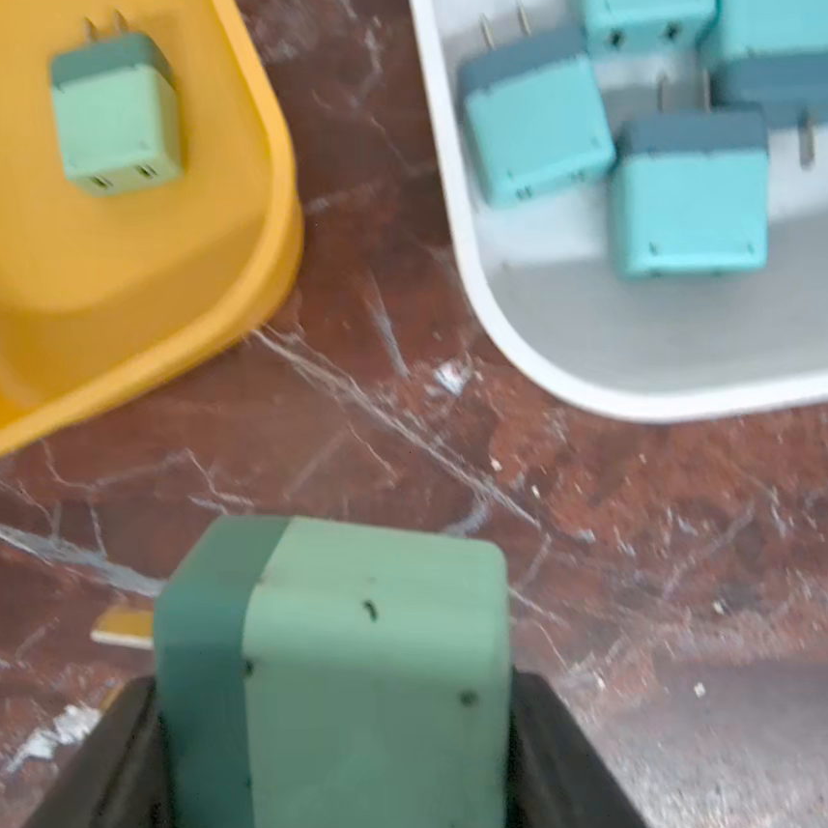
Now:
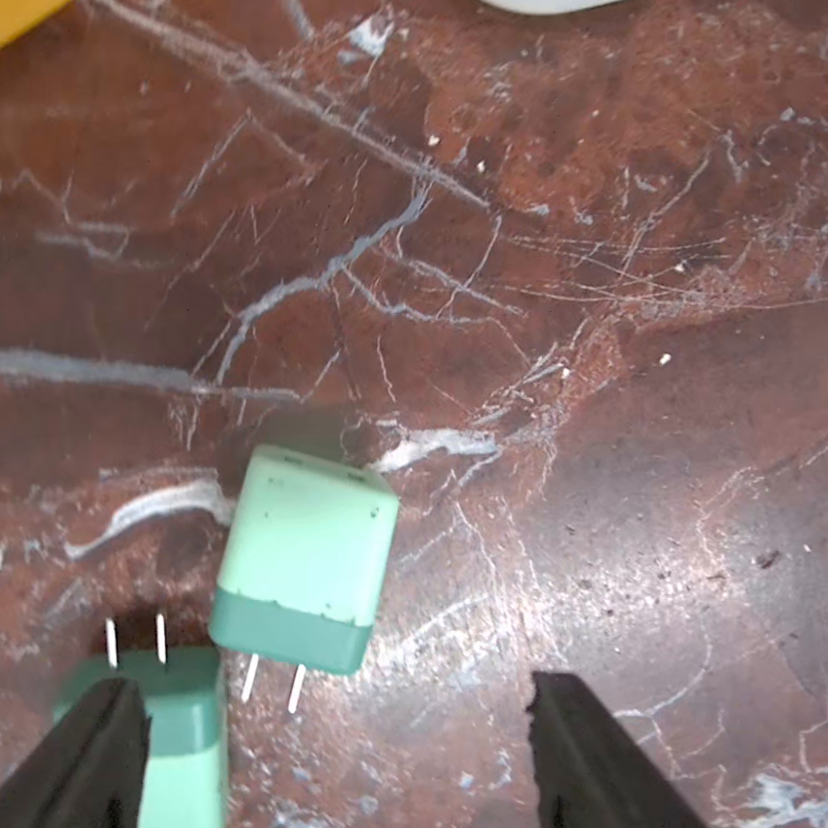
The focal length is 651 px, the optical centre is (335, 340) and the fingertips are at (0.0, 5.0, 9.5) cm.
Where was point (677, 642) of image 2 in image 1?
out of view
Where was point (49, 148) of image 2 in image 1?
[206, 435]
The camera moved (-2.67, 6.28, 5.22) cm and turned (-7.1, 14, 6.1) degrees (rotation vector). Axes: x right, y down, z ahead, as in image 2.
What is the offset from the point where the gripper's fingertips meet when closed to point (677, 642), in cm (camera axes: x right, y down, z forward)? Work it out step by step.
Match in image 1: out of view, so can't triangulate
Estimated depth ≈ 19.7 cm
Right of the camera ≈ 10.4 cm
Down from the camera ≈ 8.6 cm
From the fingertips = (right, down, depth) - fingertips = (10.4, 8.6, 19.7) - (0.0, 5.0, 9.5) = (10.4, 3.6, 10.2) cm
Between the fingers? no
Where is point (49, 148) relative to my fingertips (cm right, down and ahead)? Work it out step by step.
Match in image 1: (206, 435)
Lens distortion: small, but non-square pixels can throw off triangulation
Estimated depth ≈ 18.1 cm
Right of the camera ≈ -8.0 cm
Down from the camera ≈ -5.0 cm
From the fingertips = (right, down, depth) - fingertips = (-8.0, -5.0, 18.1) - (0.0, 5.0, 9.5) = (-8.0, -10.0, 8.6) cm
Between the fingers? no
